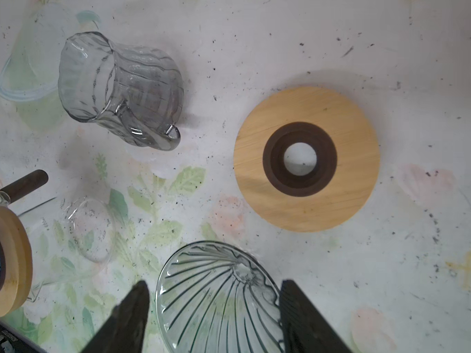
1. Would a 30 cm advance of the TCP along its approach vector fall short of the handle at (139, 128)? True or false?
False.
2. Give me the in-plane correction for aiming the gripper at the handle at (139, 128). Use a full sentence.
To line the gripper up with the handle at (139, 128), it should move 6.3 cm left and 2.0 cm up.
